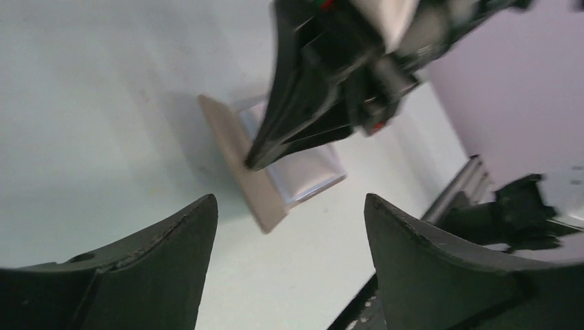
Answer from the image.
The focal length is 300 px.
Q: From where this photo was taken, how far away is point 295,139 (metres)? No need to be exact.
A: Maybe 0.19 m.
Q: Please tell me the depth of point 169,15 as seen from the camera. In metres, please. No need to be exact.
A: I'd estimate 0.26 m.
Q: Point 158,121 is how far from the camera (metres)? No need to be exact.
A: That's 0.22 m.
